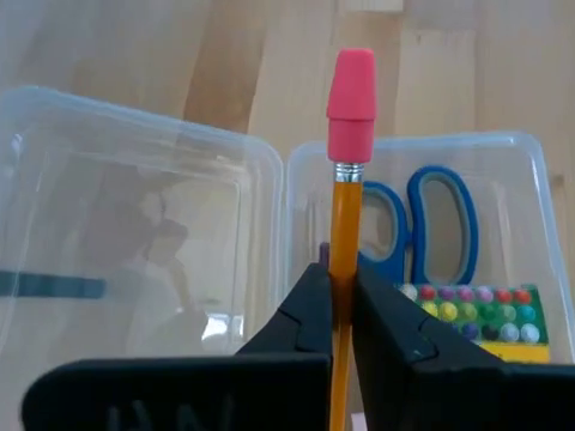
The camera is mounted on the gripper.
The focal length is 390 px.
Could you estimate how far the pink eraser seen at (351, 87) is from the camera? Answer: 86 mm.
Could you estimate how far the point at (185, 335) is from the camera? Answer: 226 mm.
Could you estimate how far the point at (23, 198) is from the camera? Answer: 281 mm.
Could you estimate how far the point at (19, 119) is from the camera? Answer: 306 mm.
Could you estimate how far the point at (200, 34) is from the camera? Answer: 299 mm.
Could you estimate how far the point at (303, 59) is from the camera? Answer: 272 mm.
